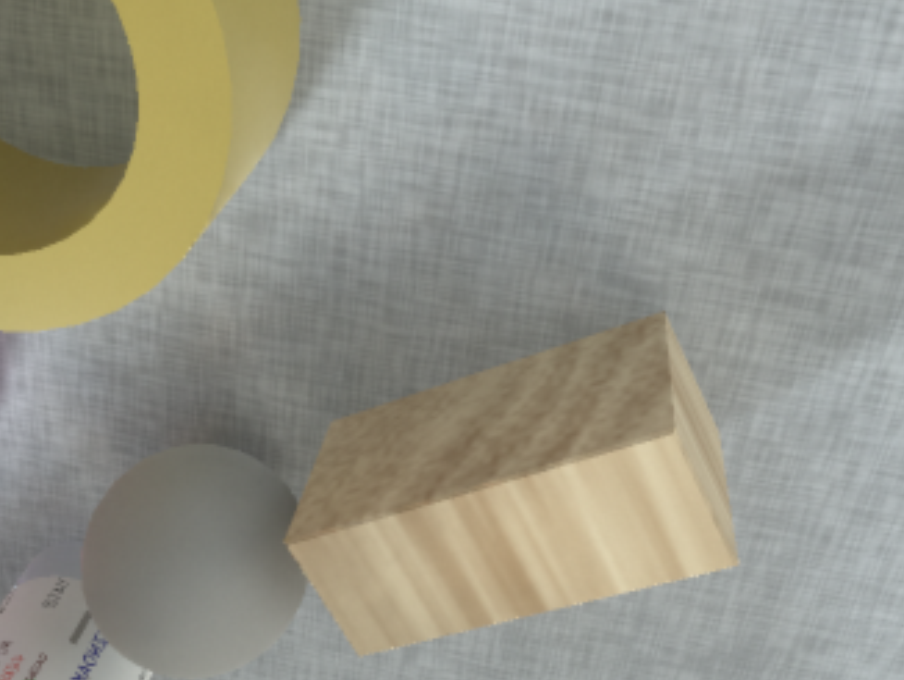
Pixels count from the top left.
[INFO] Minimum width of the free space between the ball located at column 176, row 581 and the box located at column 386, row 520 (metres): 0.009
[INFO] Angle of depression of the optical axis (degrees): 58
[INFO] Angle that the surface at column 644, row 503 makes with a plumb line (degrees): 90
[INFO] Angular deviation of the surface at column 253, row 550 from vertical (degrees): 26
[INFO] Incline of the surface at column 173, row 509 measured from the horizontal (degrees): 65
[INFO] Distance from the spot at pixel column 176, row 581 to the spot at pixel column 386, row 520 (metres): 0.052
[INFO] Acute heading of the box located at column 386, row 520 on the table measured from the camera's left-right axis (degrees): 26
